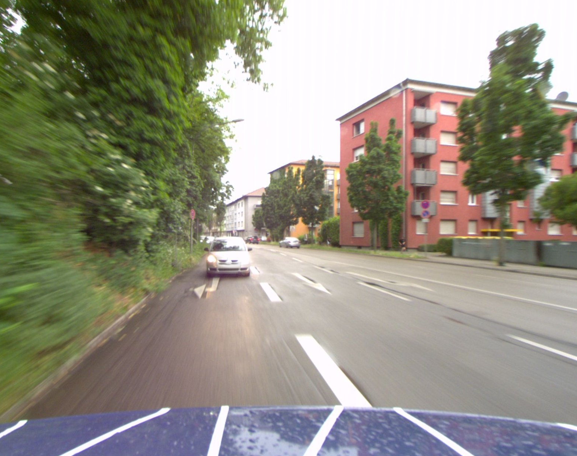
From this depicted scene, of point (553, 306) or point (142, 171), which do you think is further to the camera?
point (553, 306)

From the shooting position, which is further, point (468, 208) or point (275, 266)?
point (468, 208)

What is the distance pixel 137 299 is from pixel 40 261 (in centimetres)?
335

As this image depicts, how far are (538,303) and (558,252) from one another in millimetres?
11067

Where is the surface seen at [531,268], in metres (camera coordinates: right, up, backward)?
(11.71, -2.04, -19.43)

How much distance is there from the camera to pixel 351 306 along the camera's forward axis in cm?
877

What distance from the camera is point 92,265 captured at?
7385mm

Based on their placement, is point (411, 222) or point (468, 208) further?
point (468, 208)

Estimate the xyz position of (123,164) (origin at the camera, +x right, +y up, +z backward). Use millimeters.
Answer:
(-3971, 1527, -7487)

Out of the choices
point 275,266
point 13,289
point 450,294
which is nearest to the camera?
point 13,289

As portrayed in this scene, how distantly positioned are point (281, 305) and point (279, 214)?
44935mm

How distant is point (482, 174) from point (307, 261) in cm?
1039

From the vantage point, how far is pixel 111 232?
8.40m

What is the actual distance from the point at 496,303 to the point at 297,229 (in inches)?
2231

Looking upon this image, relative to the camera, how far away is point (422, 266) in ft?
72.3

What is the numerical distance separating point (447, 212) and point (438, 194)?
1.92 m

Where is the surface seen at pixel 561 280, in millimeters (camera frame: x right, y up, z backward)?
(10029, -2044, -14980)

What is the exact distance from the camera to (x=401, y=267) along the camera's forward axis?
19578 millimetres

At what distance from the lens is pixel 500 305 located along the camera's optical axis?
9161 mm

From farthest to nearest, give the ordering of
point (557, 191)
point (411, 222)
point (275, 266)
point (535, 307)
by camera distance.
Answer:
point (411, 222) → point (557, 191) → point (275, 266) → point (535, 307)

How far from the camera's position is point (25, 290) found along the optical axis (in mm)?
3259

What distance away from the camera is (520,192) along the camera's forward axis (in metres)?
19.0

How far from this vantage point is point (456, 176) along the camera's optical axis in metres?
34.9
